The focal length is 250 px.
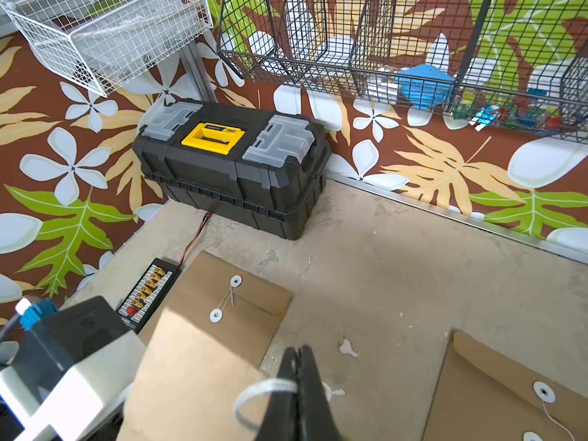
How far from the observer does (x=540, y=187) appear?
0.436 m

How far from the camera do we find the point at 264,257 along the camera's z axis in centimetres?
54.0

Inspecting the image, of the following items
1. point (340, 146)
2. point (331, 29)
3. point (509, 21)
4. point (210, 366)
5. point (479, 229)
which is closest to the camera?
point (210, 366)

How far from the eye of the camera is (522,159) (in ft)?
1.378

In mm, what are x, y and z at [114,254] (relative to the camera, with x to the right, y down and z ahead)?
(-474, 84, 655)

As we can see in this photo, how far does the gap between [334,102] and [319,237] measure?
0.907ft

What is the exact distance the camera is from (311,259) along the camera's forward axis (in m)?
0.519

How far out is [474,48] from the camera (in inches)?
12.62

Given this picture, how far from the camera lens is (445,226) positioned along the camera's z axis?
52.0 cm

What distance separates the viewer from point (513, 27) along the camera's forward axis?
31.8cm

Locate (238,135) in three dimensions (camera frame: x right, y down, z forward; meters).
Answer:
(-0.109, -0.157, 0.490)

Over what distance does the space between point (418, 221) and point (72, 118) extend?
73.4 cm

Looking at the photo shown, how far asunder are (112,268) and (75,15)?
460 mm

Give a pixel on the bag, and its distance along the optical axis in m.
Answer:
(192, 381), 0.097 m

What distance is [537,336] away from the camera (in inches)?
15.34

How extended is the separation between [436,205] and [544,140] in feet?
0.706

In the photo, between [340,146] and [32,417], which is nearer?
[32,417]

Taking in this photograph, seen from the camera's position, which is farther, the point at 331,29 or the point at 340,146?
the point at 340,146
